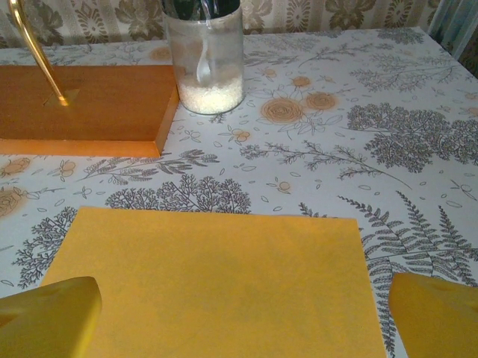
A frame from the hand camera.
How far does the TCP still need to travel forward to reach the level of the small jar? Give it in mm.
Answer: approximately 188 mm
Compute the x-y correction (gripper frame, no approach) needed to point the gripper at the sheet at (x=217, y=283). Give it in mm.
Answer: left by 15 mm, down by 57 mm
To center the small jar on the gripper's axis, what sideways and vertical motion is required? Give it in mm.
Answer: left by 31 mm, up by 59 mm
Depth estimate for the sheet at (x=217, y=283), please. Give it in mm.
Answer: approximately 172 mm
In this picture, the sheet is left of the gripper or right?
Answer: left
